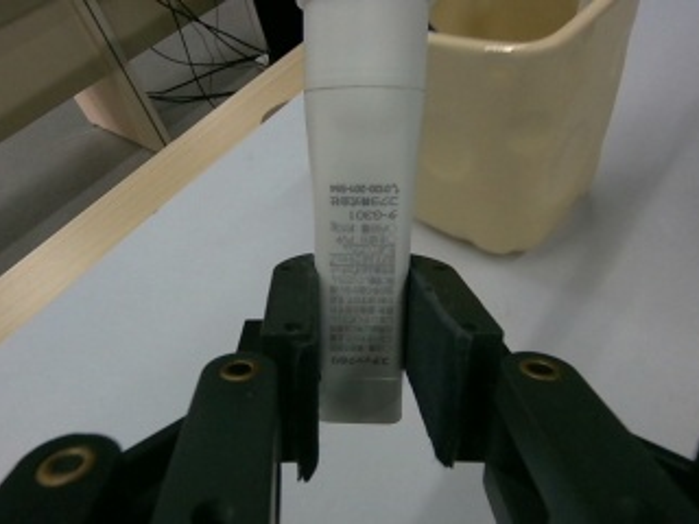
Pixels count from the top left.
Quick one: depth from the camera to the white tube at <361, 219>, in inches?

3.6

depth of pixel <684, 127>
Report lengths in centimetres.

28.1

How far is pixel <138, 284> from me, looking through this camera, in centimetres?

28.1

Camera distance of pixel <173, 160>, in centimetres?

40.5

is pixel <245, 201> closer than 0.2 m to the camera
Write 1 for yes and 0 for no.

0

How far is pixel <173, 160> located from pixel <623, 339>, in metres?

0.356

